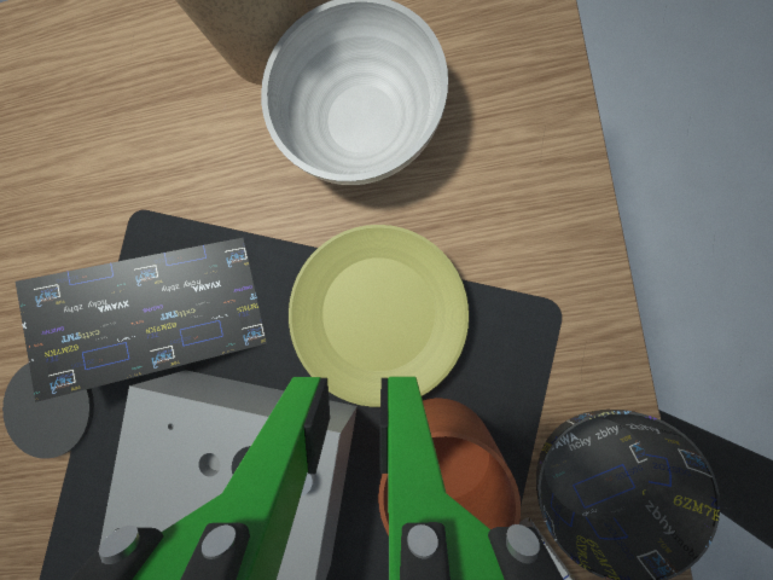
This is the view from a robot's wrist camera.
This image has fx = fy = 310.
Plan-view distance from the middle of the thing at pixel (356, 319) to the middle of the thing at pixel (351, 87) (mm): 163 mm
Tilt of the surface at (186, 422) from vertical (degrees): 90 deg
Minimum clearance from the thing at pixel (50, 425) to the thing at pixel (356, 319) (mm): 199 mm
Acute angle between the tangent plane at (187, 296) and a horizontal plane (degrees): 16 deg
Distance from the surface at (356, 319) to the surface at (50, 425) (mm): 295 mm
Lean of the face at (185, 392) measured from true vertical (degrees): 1 deg
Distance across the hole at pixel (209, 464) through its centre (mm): 16 mm
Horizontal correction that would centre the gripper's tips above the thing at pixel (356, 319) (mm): 25 mm
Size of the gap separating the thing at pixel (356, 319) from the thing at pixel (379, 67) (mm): 31 mm
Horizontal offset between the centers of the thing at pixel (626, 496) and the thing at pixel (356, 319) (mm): 194 mm
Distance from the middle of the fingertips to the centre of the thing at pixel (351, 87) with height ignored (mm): 186 mm
